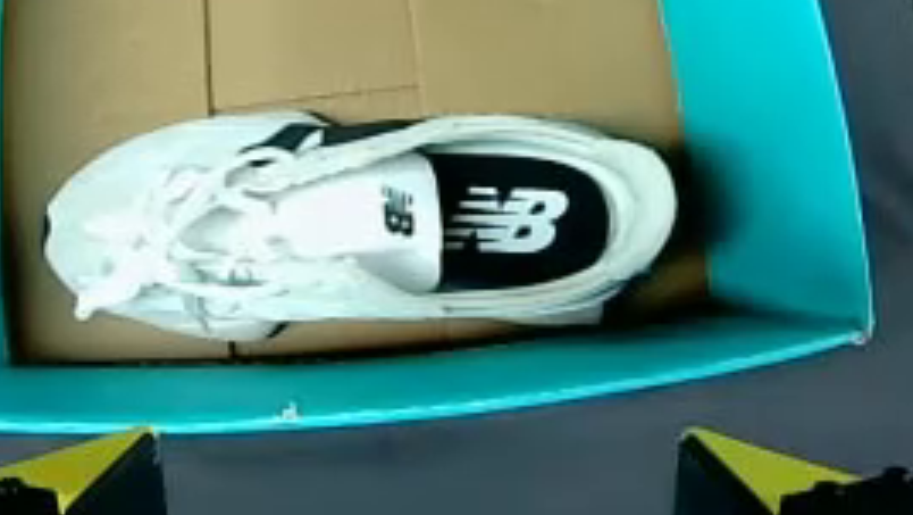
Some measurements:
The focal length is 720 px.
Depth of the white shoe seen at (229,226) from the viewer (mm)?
approx. 288 mm
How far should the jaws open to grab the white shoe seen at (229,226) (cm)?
approx. 7.6 cm
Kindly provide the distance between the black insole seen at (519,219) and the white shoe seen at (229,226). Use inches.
approx. 5.0 in
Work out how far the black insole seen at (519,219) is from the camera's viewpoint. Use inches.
approx. 12.6 in
